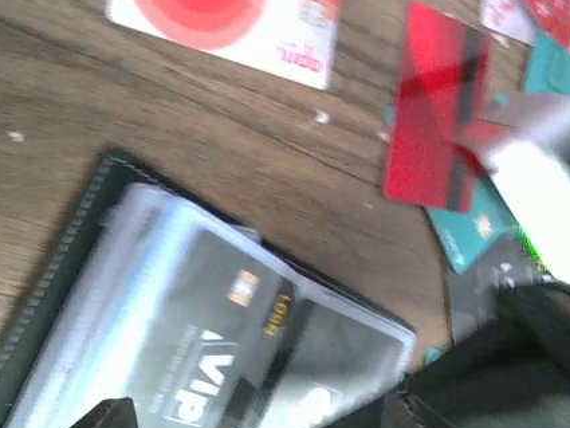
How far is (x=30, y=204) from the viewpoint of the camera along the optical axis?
0.153m

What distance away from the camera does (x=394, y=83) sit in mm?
229

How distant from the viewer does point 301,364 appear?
0.195 metres

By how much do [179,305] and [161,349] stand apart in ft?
0.046

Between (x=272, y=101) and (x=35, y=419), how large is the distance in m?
0.131

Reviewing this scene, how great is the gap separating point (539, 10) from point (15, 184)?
0.853 ft

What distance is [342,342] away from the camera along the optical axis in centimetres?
20.4

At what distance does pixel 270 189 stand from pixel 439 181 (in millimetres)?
88

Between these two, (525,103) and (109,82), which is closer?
(525,103)

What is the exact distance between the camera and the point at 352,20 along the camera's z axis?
0.215m

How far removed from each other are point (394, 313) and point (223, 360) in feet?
0.313

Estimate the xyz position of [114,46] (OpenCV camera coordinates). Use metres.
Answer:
(-0.054, -0.053, 0.165)

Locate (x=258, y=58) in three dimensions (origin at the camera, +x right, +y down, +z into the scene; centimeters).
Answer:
(-1.0, -5.6, 19.3)

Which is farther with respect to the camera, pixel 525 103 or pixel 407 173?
pixel 407 173

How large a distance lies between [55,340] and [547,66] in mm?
269

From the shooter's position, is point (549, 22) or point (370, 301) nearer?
point (370, 301)

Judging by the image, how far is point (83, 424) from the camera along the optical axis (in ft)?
0.254

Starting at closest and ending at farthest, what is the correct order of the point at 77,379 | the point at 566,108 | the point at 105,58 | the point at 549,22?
the point at 566,108 < the point at 77,379 < the point at 105,58 < the point at 549,22

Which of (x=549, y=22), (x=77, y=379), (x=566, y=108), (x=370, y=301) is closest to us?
(x=566, y=108)

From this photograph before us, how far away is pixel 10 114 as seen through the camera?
0.149 m

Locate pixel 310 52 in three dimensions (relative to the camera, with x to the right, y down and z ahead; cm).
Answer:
(1.0, -6.1, 20.5)

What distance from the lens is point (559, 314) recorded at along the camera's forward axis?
15.1 centimetres

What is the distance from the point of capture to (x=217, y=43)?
0.184 m
